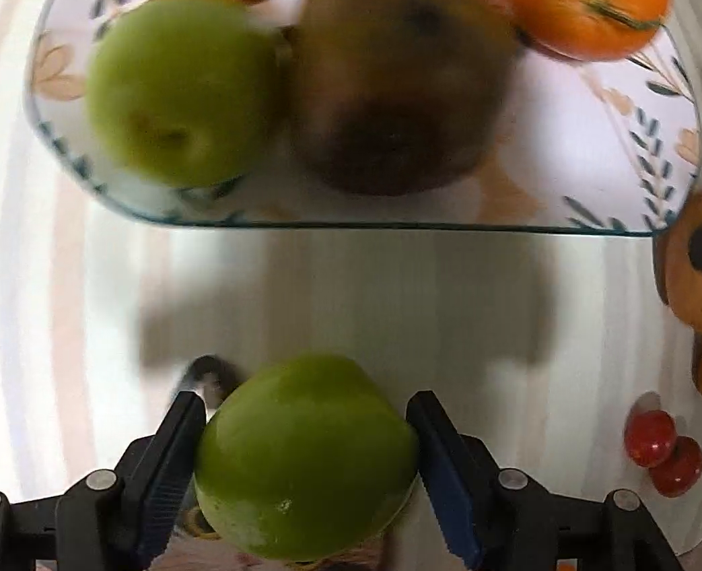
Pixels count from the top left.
Operator: Please compute the straight-line distance between the green fruit at pixel x=305, y=456 and pixel x=270, y=334. Give it in metres. Format: JSON
Robot: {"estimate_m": 0.057}
Operator: Nearer to camera: the green apple at pixel x=184, y=92, or pixel x=270, y=209? Format: JSON
Robot: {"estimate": "green apple at pixel x=184, y=92"}
Operator: How far would I have to move to get from the floral plate at pixel x=631, y=129 to the brown kiwi-like fruit at pixel x=396, y=75 in a straight line, in metres? Format: JSON
Robot: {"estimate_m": 0.144}
Operator: Which of the brown kiwi-like fruit at pixel x=396, y=75 and the floral plate at pixel x=631, y=129 is at the front, depth-wise? Format: JSON
Robot: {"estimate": "brown kiwi-like fruit"}
